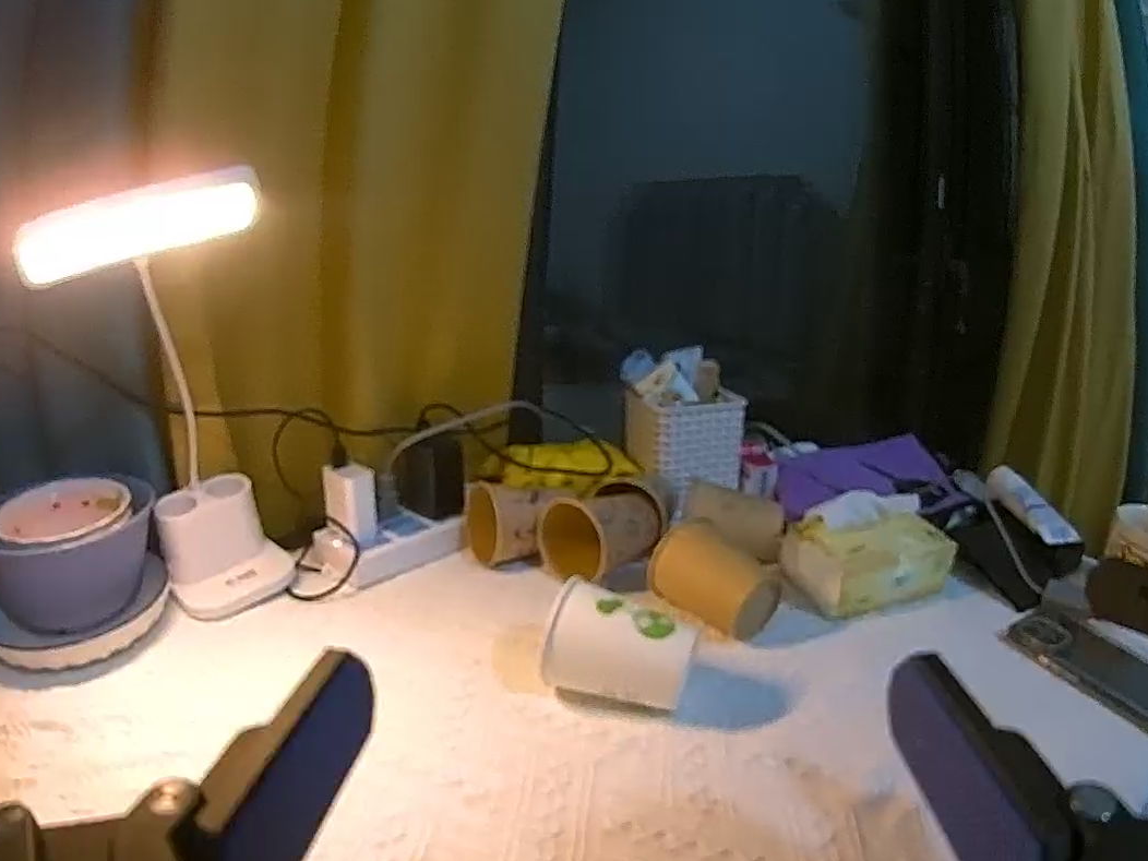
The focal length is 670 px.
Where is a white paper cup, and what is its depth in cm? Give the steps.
Location: (609, 647)
Endpoints: (548, 626), (688, 670)
Size in the image = √((688 − 548)² + (670 − 626)²) = 147 px
Real size ≈ 8.2 cm
Depth = focal length × real size ÷ size in the image = 670 × 8.2 ÷ 147 = 37.4 cm
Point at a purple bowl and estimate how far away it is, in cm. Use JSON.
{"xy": [63, 588], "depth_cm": 32.8}
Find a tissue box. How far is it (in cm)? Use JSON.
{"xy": [900, 558], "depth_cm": 49.1}
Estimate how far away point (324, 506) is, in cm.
53.9
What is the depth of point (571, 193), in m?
0.692
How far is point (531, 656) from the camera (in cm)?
43.9
